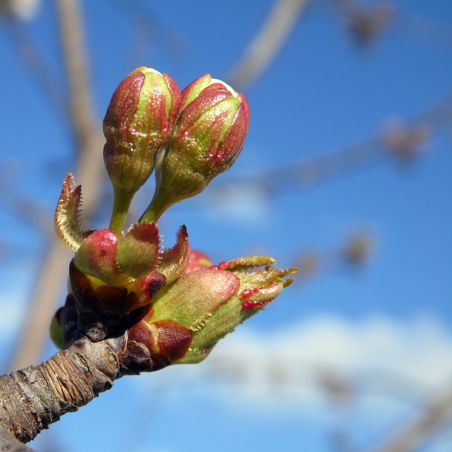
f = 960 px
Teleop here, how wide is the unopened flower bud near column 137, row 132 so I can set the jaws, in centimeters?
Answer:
0.5 centimeters
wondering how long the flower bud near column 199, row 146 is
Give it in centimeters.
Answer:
1.2 centimeters
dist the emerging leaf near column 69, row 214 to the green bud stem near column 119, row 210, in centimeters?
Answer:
0.4 centimeters
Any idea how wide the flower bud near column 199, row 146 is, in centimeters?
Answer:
0.5 centimeters
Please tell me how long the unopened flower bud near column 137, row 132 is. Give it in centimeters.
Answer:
1.3 centimeters
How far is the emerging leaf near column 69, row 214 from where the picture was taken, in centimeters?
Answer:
7.6 centimeters
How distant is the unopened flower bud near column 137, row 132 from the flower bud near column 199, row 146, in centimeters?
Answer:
0.5 centimeters
